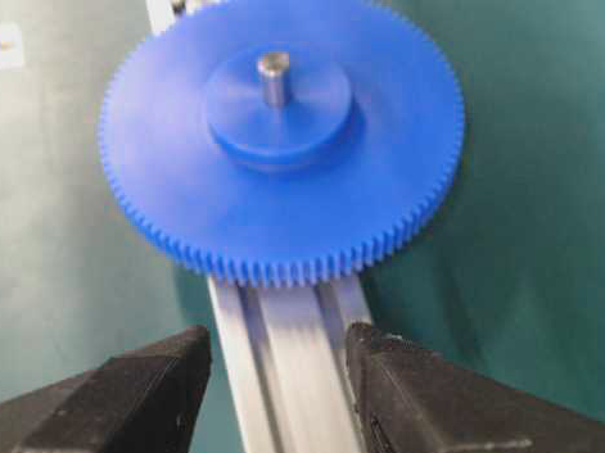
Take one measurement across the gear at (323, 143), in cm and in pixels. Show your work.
True size ≈ 14.5 cm
Edges: (99, 143), (461, 143)
Size in pixels = 461 - 99 = 362 px
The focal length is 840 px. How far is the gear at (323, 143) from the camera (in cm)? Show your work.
Depth = focal length × true size / size in pixels = 840 × 14.5 / 362 = 33.6 cm
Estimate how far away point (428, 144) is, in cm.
32.7
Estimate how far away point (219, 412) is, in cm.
33.4
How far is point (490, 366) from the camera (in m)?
0.336
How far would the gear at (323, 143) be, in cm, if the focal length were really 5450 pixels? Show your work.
Depth = focal length × true size / size in pixels = 5450 × 14.5 / 362 = 218.3 cm
